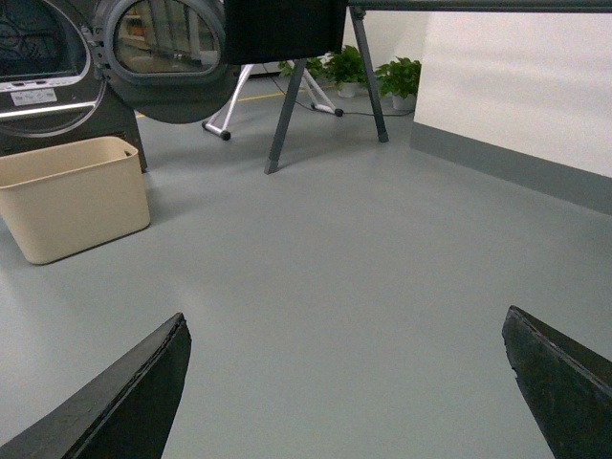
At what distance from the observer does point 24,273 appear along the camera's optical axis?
3.240ft

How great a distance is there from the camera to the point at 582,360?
0.08 meters

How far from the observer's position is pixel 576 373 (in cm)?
7.5

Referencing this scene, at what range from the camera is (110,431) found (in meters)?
0.07

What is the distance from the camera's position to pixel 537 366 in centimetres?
8.6

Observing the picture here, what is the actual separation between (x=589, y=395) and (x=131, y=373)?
0.09 meters

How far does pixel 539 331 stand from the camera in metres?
0.09

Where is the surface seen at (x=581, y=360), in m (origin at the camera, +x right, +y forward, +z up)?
(0.055, 0.076, -0.026)

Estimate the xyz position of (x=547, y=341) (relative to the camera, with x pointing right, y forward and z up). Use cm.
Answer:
(5.3, 8.3, -2.4)

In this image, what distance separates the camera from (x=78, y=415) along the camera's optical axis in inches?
2.56

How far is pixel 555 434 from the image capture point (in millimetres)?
82

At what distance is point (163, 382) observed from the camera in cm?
8.4

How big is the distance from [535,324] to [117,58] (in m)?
1.50

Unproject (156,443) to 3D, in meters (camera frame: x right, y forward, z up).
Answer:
(-0.033, 0.083, -0.046)
